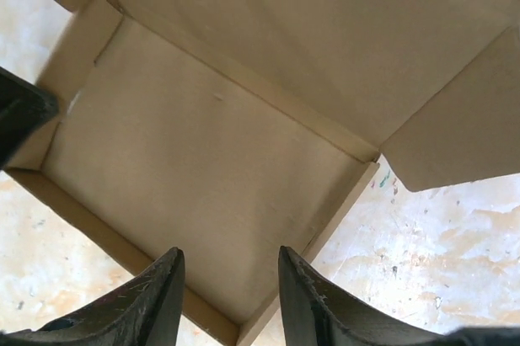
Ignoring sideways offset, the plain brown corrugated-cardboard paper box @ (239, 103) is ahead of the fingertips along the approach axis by 12 centimetres.
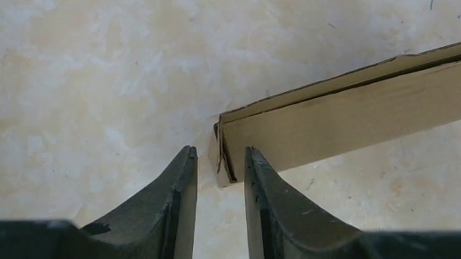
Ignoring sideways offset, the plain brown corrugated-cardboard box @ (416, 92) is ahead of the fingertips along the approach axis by 5 centimetres.
